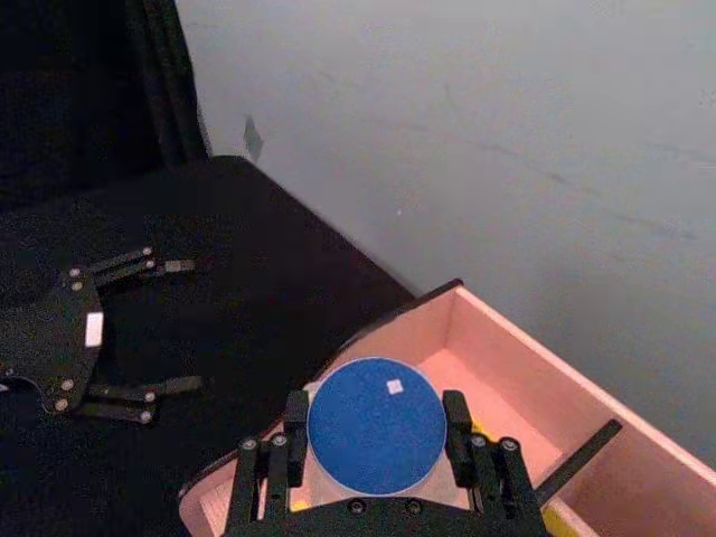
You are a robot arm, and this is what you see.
- greater camera distance (pixel 121,464, the watermelon frost near 376,425): Pixel 121,464.
- pixel 50,500 range from camera: 0.30 metres.
- Euclidean distance pixel 307,275 to the watermelon frost near 376,425: 0.35 metres.
